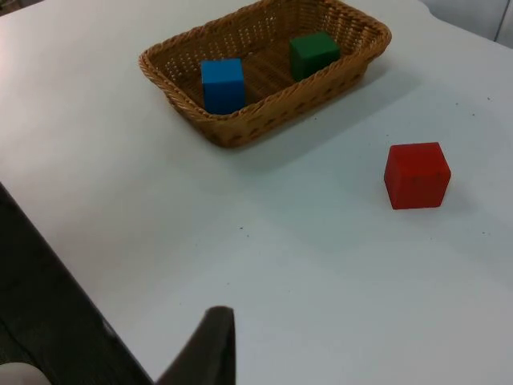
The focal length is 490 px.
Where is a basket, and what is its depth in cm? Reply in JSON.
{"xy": [255, 34], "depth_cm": 70.4}
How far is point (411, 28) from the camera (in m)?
0.762
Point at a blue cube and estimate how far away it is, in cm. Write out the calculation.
Pixel: (221, 75)
Opposite edges: (203, 88), (244, 85)
Size in pixels = sqrt((244 - 203)**2 + (88 - 85)**2) = 41 px
Physical size ~ 4.9 cm
Depth = focal length * physical size / size in pixels = 490 * 4.9 / 41 = 58.6 cm
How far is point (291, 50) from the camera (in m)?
0.638
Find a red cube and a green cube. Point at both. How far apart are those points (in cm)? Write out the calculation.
Red cube: pixel (418, 172), depth ~ 48.2 cm
Green cube: pixel (313, 51), depth ~ 61.6 cm
Difference across the image ~ 18.3 cm
Depth difference = 61.6 - 48.2 = 13.4 cm
Straight-line distance = sqrt(difference across the image**2 + depth difference**2) = sqrt(18.3**2 + 13.4**2) = 22.7 cm
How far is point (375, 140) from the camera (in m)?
0.592
